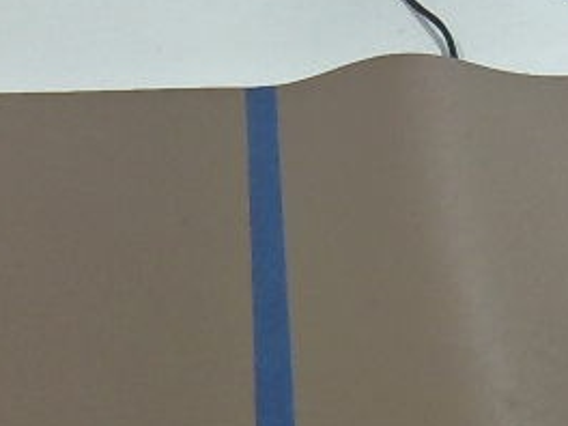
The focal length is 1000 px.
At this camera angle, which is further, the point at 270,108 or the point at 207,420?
the point at 270,108

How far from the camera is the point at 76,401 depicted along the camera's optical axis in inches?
10.44

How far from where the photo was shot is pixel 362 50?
1.745 ft

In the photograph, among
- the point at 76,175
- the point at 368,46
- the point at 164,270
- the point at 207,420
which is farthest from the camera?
the point at 368,46

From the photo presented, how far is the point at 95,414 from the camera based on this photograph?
0.262m

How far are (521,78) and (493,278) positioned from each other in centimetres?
9.1

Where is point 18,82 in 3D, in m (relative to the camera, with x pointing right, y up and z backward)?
(-0.127, 0.062, -0.515)

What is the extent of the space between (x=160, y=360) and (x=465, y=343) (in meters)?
0.083

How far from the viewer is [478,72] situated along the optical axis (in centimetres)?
34.4

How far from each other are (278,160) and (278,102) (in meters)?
0.028

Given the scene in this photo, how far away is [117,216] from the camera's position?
0.309 metres

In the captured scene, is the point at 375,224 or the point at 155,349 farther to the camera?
the point at 375,224

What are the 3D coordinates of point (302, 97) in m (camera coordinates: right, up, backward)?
(0.006, 0.038, -0.342)

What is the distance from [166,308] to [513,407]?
10.0cm

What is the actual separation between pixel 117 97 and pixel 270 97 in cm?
5.0

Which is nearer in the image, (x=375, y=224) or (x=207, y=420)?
(x=207, y=420)

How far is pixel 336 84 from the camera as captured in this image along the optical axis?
343 millimetres

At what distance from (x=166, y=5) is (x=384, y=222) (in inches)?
11.55

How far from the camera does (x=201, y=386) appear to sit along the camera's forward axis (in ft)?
0.874

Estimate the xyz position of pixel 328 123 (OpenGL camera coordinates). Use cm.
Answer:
(1.5, 2.9, -33.4)

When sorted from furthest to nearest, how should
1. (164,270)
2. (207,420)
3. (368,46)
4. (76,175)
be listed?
(368,46), (76,175), (164,270), (207,420)

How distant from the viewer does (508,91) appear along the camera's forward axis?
0.342 metres

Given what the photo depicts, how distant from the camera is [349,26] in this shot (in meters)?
0.546
